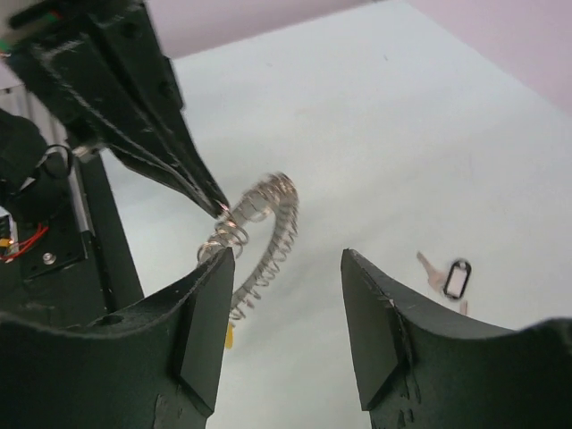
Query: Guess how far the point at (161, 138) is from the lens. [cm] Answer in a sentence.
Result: From where the picture was taken, the point at (161, 138) is about 19.6 centimeters away.
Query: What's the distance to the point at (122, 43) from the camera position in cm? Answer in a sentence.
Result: The camera sees the point at (122, 43) at a depth of 16.3 centimeters.
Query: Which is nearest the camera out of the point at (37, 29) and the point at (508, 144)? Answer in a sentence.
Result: The nearer to the camera, of the point at (37, 29) and the point at (508, 144), is the point at (37, 29).
